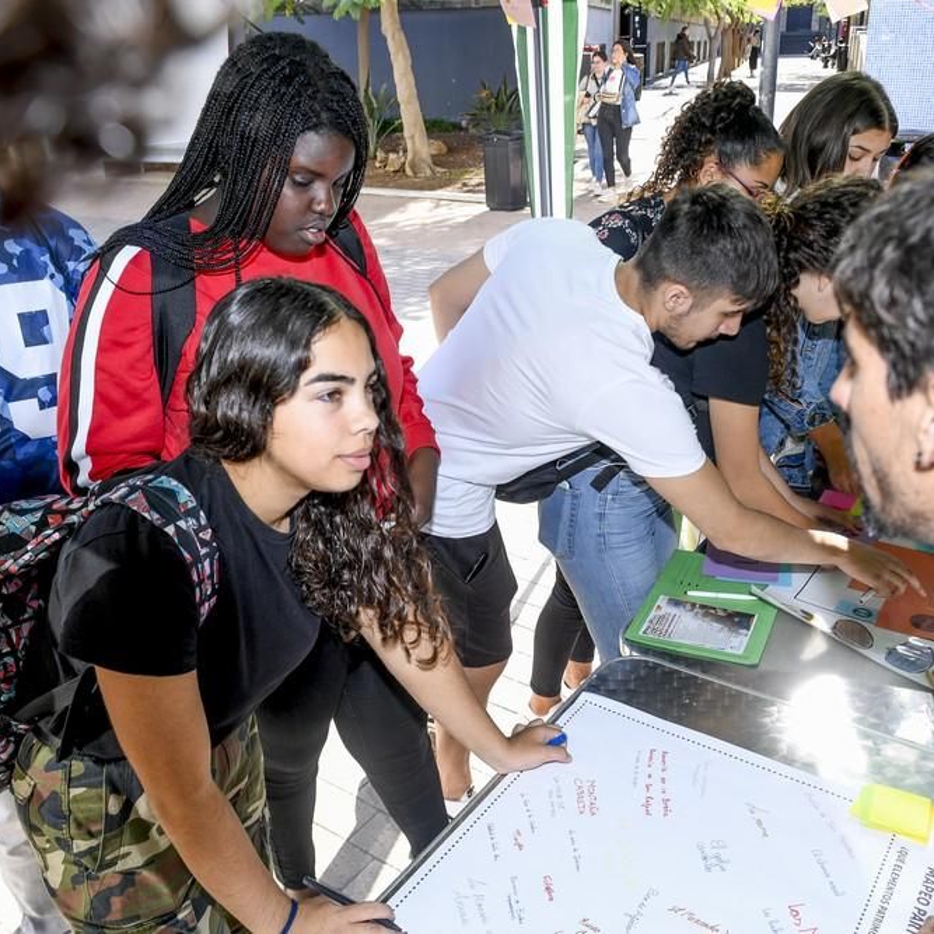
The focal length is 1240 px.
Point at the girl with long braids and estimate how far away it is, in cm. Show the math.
Location: (226, 242)
Endpoints: (226, 60), (296, 887)
Size in the image = sqrt((296 - 226)^2 + (887 - 60)^2) = 830 px
Real size: about 129.1 cm
Distance = focal length * real size / size in the image = 1240 * 129.1 / 830 = 192.9 cm
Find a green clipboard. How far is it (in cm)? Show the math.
Location: (702, 615)
Endpoints: (642, 604), (770, 630)
Size in the image = sqrt((770 - 642)^2 + (630 - 604)^2) = 131 px
Real size: about 21.3 cm
Distance = focal length * real size / size in the image = 1240 * 21.3 / 131 = 201.6 cm
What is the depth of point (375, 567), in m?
1.806
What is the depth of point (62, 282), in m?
2.010
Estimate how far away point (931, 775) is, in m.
1.701
